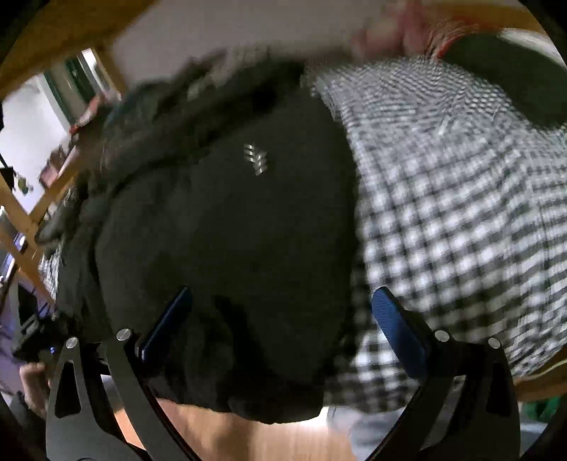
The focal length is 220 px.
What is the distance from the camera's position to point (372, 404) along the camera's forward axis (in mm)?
115

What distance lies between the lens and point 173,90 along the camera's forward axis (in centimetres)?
56.1

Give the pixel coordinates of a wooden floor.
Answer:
(255,440)

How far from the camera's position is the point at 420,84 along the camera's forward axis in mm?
279

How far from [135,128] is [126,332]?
851 mm

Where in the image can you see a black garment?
(227, 248)

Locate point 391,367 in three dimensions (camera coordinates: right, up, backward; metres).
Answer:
(0.083, -0.103, -0.124)

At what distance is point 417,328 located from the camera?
0.234ft

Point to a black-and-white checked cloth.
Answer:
[443,220]

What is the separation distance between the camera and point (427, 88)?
0.864 ft

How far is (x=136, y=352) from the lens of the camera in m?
0.061

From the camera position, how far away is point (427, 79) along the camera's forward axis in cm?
27.8

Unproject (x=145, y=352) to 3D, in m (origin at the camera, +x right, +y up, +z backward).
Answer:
(-0.054, -0.048, -0.063)

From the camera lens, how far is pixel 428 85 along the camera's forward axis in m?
0.265
